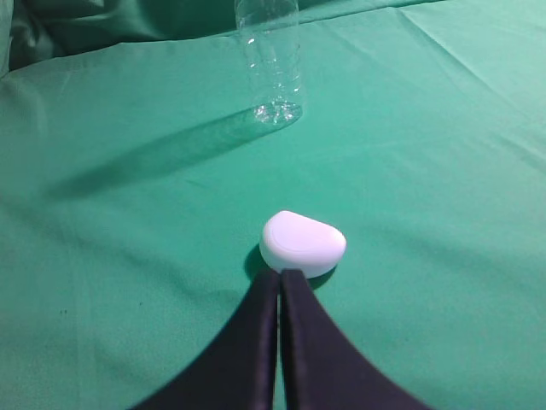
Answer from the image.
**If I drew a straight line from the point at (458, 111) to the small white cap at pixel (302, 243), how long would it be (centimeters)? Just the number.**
23

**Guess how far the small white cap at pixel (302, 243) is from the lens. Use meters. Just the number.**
0.27

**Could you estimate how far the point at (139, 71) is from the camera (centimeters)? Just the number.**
55

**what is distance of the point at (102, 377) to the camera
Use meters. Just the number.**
0.25

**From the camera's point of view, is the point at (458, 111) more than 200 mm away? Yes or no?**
Yes

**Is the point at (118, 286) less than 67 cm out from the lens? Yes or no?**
Yes

